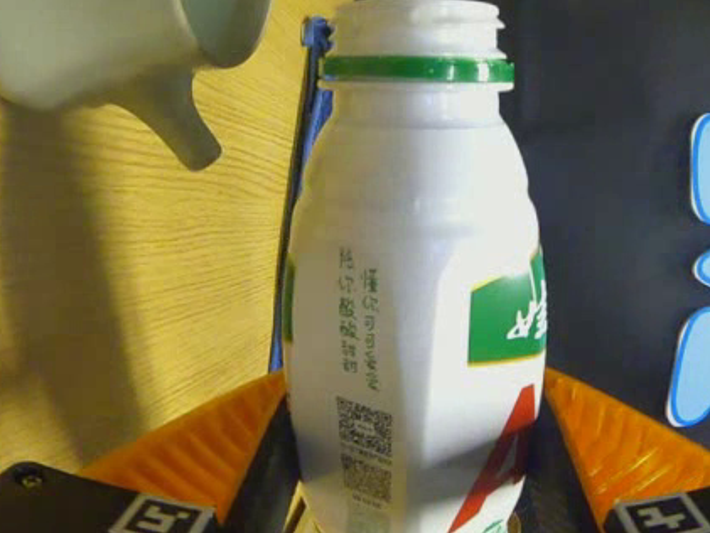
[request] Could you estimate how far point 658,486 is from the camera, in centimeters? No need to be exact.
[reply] 8 cm.
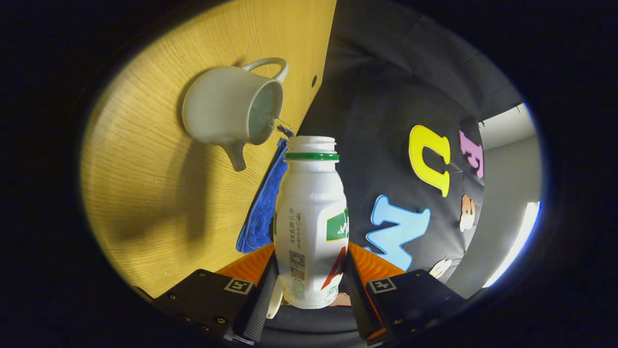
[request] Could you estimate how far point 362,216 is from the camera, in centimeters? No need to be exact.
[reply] 48 cm.
